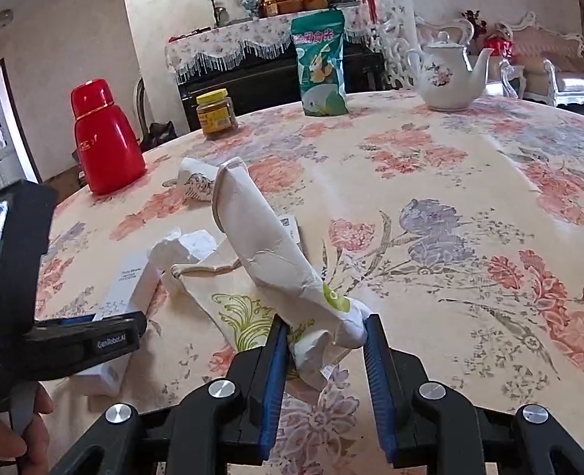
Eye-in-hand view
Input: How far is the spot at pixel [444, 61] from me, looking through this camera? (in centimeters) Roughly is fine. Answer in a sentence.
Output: The spot at pixel [444, 61] is at a depth of 56 cm.
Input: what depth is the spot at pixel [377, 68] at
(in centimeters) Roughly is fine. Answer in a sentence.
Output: From where the picture was taken, the spot at pixel [377, 68] is about 241 cm away.
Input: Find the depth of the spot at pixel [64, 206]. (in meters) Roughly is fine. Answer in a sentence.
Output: Measured from the camera, the spot at pixel [64, 206] is 0.66 m away.
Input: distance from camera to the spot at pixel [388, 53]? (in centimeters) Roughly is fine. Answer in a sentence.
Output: From the lens, the spot at pixel [388, 53] is about 227 cm away.
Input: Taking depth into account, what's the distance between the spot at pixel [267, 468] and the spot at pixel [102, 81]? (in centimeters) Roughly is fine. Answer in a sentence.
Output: The straight-line distance between the spot at pixel [267, 468] and the spot at pixel [102, 81] is 72 cm.
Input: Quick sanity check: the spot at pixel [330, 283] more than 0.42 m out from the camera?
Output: No
